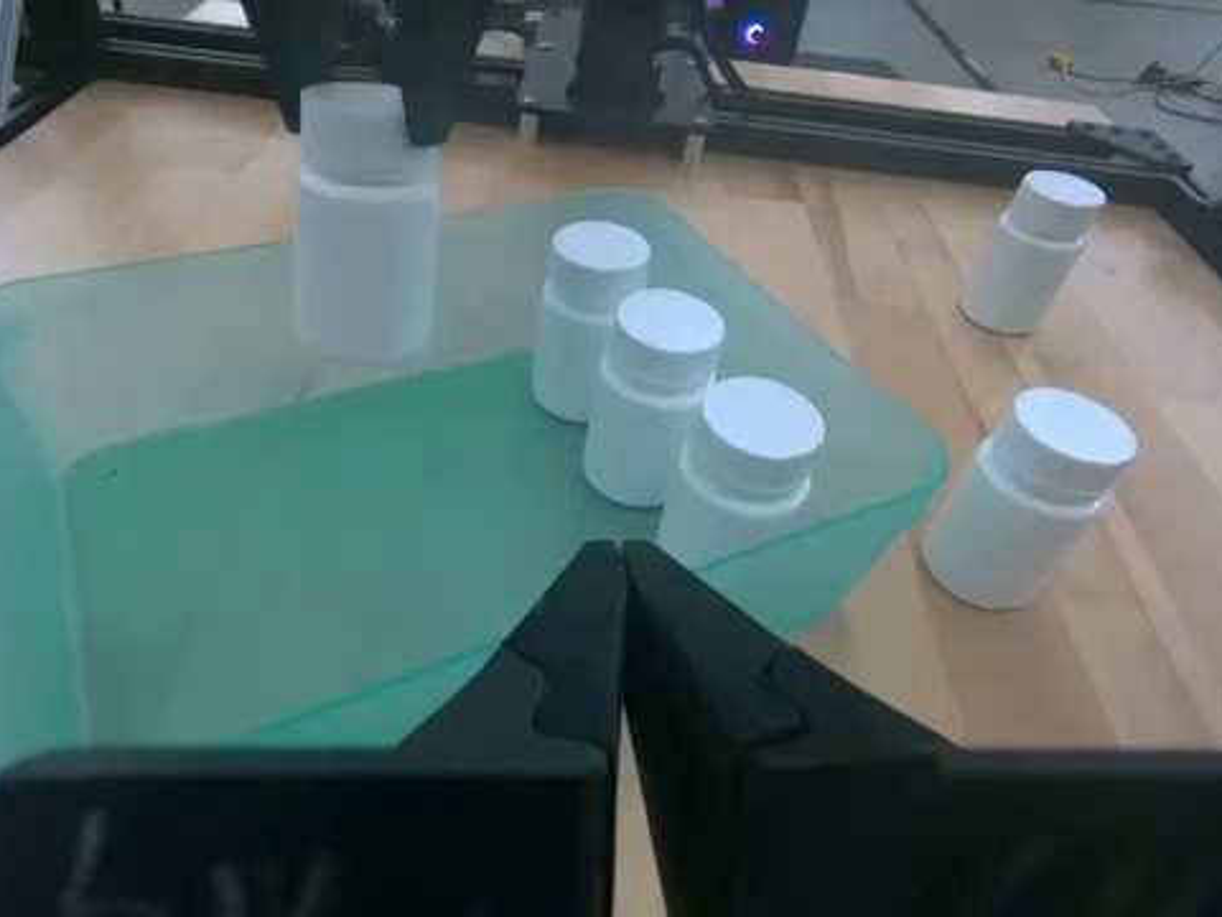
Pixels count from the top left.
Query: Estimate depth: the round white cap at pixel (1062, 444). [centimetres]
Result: The z-distance from the camera to the round white cap at pixel (1062, 444) is 24.7 cm.
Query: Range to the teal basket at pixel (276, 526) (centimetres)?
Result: The z-distance from the camera to the teal basket at pixel (276, 526) is 28.5 cm.
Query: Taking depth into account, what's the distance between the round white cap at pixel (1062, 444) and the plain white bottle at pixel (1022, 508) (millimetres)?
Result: Taking depth into account, the round white cap at pixel (1062, 444) and the plain white bottle at pixel (1022, 508) are 23 mm apart.
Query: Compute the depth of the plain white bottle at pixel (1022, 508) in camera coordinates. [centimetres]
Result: Along the camera's viewing axis, the plain white bottle at pixel (1022, 508) is 25.8 cm out.
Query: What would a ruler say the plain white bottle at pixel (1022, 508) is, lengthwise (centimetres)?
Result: In the real world, the longest dimension of the plain white bottle at pixel (1022, 508) is about 7.7 cm.
